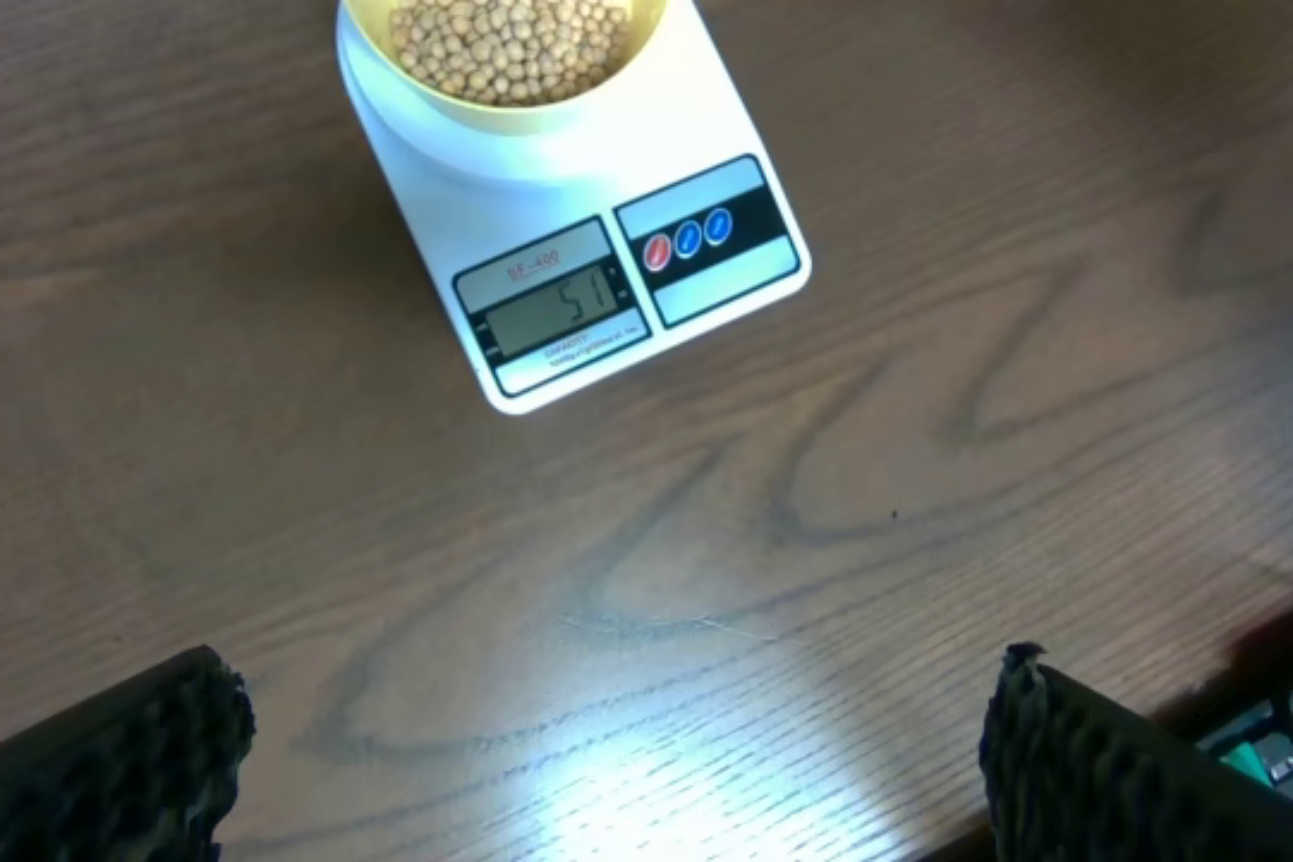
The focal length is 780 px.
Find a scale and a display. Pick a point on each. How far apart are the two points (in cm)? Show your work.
Scale: pixel (604, 228), depth ≈ 32.5 cm
Display: pixel (566, 302), depth ≈ 32.3 cm
Difference across the image ≈ 3.5 cm
Depth difference = 32.5 − 32.3 = 0.2 cm
Distance = √(difference across the image² + depth difference²) = √(3.5² + 0.2²) = 3.5 cm
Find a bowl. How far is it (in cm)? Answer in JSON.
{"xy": [504, 120], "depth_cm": 27.1}
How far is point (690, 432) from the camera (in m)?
0.340
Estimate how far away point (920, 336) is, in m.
0.356
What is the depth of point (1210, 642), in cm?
35.5
